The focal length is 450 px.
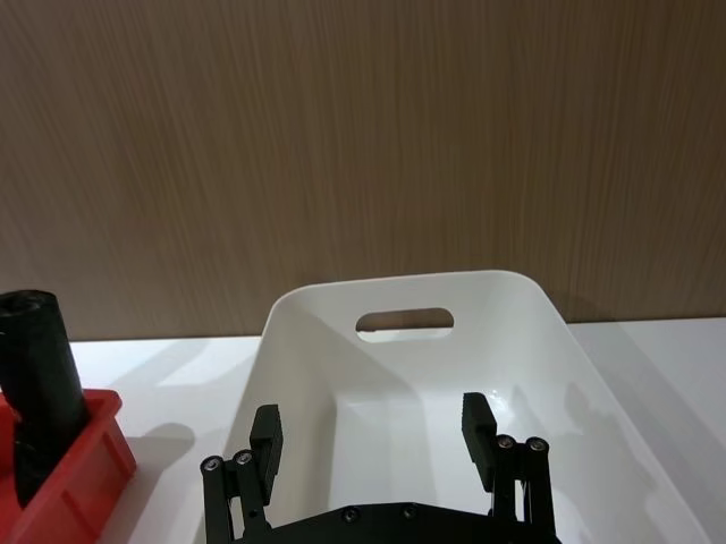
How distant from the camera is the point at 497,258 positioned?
43.4 centimetres

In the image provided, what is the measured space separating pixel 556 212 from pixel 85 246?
47.4cm

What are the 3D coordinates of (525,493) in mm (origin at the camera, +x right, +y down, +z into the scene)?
(49, 66, 133)

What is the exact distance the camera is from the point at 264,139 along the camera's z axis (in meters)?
0.396

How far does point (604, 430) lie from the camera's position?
0.751 feet

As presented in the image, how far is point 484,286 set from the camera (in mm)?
346

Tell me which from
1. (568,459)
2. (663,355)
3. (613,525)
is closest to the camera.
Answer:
(613,525)

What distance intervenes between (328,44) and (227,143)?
124 mm

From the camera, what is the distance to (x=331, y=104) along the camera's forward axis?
14.81 inches

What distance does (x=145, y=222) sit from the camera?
1.468 feet

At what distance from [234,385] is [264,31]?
0.319 meters

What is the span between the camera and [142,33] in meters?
0.361

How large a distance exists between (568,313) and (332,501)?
29.9 cm

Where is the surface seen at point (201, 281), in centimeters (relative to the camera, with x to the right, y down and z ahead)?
(-17.1, 1.0, 47.8)

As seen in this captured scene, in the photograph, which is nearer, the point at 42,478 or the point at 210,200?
the point at 42,478

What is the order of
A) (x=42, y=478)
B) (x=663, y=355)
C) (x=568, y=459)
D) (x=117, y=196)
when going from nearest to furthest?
(x=568, y=459) < (x=42, y=478) < (x=663, y=355) < (x=117, y=196)

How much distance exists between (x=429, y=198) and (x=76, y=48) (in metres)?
0.327

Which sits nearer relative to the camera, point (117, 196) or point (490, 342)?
point (490, 342)

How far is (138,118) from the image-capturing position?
39.6 centimetres

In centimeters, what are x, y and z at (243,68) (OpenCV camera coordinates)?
(-9.7, -16.9, 36.8)

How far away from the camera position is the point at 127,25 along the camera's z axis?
359 mm

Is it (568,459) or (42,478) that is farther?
(42,478)

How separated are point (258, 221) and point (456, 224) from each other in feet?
0.628
